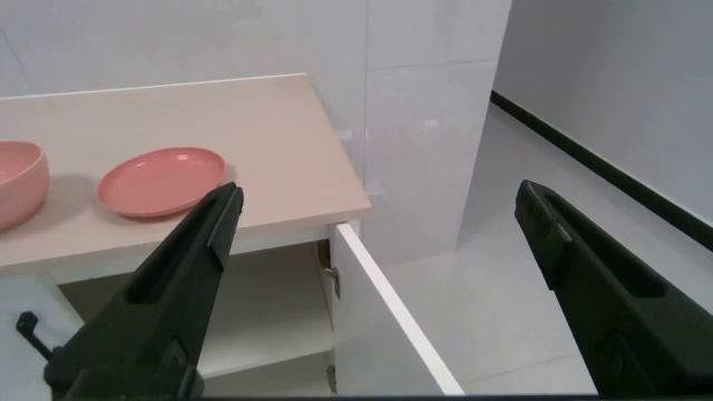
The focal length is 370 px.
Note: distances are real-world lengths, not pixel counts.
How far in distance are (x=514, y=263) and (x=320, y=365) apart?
2.798 feet

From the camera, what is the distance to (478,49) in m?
1.037

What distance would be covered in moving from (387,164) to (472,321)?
600mm

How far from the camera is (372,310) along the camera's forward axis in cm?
44.2

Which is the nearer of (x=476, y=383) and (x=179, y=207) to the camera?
(x=179, y=207)

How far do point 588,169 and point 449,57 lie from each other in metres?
1.199

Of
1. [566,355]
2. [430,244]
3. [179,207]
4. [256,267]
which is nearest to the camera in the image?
[179,207]

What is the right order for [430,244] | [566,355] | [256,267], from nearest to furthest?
1. [256,267]
2. [566,355]
3. [430,244]

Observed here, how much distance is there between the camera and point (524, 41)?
2011 millimetres

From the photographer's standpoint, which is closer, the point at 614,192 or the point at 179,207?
the point at 179,207

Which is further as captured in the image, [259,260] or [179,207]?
[259,260]

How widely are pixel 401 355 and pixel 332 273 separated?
0.662 ft

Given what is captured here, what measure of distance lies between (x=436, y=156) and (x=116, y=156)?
94.1 centimetres

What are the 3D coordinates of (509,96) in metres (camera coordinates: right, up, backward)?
(0.971, 0.653, -2.230)

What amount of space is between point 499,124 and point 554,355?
4.423ft

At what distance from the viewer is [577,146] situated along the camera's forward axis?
182.7 cm

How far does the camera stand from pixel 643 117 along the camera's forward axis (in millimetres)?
1481

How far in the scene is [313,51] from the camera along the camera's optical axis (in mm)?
939

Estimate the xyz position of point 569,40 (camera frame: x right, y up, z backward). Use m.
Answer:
(1.049, 0.780, -1.731)

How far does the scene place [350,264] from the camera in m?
0.478

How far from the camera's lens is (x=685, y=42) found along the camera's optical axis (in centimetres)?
128.0

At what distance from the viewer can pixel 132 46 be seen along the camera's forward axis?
0.840m

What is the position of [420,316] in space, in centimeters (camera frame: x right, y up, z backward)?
(23.1, -39.0, -123.1)
